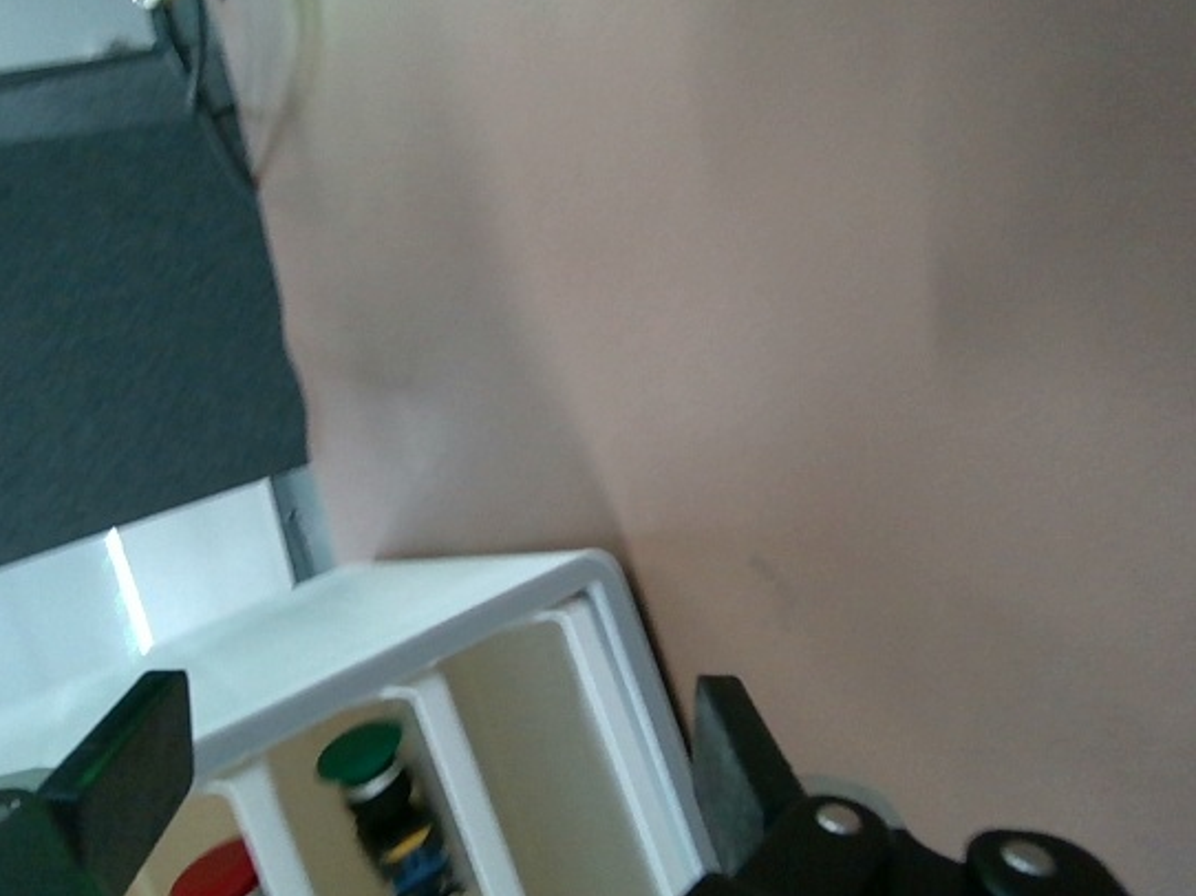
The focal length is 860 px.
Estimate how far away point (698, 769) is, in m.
0.150
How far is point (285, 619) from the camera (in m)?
0.457
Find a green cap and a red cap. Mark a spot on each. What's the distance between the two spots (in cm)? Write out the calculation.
Green cap: at (360, 753), depth ≈ 35.6 cm
Red cap: at (221, 875), depth ≈ 31.1 cm
Difference across the image ≈ 5.1 cm
Depth difference = 35.6 - 31.1 = 4.5 cm
Distance = √(difference across the image² + depth difference²) = √(5.1² + 4.5²) = 6.8 cm
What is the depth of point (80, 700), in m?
0.451
